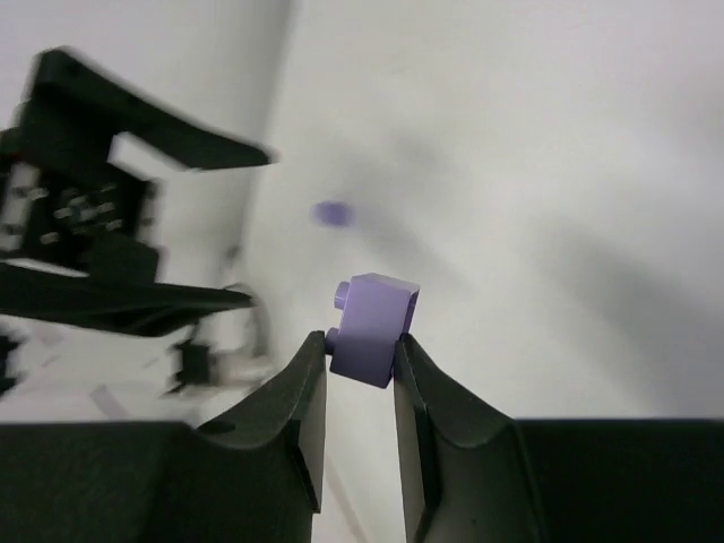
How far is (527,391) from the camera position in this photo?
0.322 m

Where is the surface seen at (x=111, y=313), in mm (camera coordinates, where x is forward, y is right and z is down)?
(245, -144, 20)

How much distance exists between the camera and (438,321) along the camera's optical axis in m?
0.407

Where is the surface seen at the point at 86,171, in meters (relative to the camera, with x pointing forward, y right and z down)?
(0.247, -0.159, -0.059)

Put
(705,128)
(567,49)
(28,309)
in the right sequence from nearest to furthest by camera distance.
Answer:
(28,309) < (705,128) < (567,49)

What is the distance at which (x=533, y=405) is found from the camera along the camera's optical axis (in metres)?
0.318

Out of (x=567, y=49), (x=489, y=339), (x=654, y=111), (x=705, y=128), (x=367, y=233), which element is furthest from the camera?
(x=367, y=233)

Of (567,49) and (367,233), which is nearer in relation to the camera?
(567,49)

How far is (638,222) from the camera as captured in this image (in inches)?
10.29

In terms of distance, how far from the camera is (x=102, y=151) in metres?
0.255

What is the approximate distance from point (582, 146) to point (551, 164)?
24 millimetres

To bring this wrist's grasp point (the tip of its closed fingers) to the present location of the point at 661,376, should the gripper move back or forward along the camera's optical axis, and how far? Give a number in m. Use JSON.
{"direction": "forward", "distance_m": 0.099}

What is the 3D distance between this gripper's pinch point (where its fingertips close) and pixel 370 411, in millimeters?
369

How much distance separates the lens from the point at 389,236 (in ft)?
1.565

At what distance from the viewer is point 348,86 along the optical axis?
56.7 centimetres

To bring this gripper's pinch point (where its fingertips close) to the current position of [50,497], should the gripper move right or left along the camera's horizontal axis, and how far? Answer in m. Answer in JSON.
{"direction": "left", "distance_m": 0.019}

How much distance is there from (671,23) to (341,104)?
39.9cm

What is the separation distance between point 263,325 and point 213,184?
325 mm

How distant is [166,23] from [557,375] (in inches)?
31.05

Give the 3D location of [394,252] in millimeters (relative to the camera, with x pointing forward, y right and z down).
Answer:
(470, 25, -26)

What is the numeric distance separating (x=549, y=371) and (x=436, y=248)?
15.3 centimetres

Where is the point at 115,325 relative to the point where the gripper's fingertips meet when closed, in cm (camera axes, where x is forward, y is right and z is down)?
(10.1, -14.1, 0.6)

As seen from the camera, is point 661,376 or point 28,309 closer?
point 28,309

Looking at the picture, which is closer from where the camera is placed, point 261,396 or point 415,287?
point 261,396

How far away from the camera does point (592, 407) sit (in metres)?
0.281

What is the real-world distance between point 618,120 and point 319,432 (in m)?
0.270

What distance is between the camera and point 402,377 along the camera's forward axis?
11.2cm
